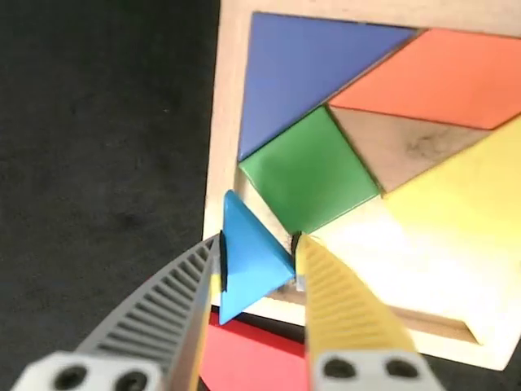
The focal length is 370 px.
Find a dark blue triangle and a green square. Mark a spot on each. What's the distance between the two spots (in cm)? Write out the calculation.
Dark blue triangle: pixel (301, 66), depth ≈ 11.9 cm
Green square: pixel (309, 171), depth ≈ 12.7 cm
Offset in the image plane ≈ 3.3 cm
Depth offset = 12.7 − 11.9 = 0.8 cm
Straight-line distance = √(offset in the image plane² + depth offset²) = √(3.3² + 0.8²) = 3.4 cm
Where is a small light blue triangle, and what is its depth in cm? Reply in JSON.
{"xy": [248, 261], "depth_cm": 12.0}
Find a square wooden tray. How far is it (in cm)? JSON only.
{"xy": [224, 98], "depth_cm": 12.8}
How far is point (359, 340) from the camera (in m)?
0.082
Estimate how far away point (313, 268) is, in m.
0.110
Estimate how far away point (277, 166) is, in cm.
12.9
